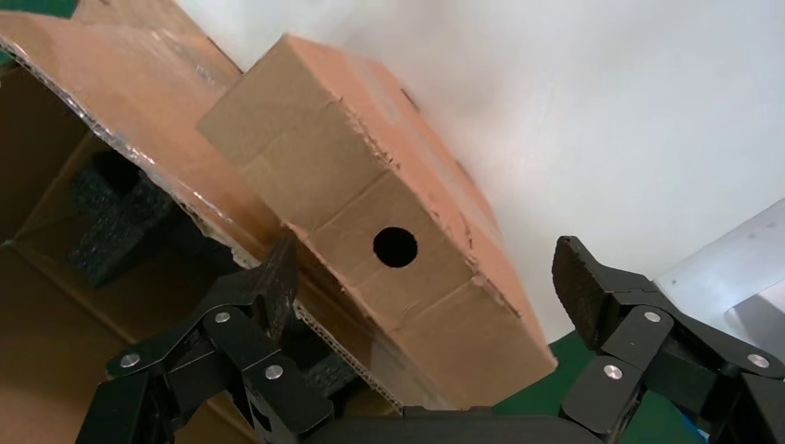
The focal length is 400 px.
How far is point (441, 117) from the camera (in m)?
0.38
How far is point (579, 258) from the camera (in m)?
0.14
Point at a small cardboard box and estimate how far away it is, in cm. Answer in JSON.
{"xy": [317, 127], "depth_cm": 15.3}
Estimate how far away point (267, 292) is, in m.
0.12
